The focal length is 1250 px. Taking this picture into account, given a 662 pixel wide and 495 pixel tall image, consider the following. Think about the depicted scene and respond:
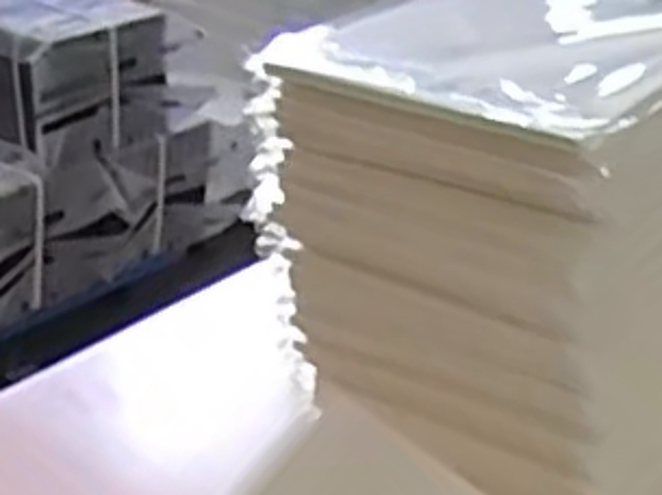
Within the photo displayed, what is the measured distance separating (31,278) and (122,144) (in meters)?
0.282

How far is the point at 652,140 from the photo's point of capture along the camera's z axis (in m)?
0.583

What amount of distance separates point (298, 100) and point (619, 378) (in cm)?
21.4

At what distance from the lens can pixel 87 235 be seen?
2266 mm

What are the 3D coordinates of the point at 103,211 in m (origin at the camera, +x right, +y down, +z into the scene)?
(-0.404, -0.065, 2.238)

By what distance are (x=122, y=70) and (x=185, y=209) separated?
14.39 inches

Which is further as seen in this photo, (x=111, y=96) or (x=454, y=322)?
(x=111, y=96)

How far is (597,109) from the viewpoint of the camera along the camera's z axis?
57.0 centimetres

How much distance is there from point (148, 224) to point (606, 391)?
177.3cm

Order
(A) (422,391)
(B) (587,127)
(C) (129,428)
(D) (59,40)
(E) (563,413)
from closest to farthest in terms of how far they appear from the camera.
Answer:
(B) (587,127)
(E) (563,413)
(A) (422,391)
(C) (129,428)
(D) (59,40)

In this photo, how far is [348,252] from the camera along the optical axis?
691mm

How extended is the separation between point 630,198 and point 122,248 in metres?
1.800

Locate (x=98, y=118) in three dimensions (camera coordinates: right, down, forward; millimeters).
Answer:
(-401, -224, 2166)

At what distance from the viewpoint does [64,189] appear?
2205 mm

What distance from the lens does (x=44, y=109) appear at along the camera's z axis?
207.8 centimetres

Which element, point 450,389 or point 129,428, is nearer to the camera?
point 450,389

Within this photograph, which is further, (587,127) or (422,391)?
(422,391)

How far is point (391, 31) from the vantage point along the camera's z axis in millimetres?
703

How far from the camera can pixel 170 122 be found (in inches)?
90.53

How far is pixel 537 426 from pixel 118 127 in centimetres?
166.6

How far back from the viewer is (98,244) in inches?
89.73

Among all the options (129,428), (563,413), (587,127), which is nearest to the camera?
(587,127)

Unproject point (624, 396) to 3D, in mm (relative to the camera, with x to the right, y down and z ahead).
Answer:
(146, 74, 630)
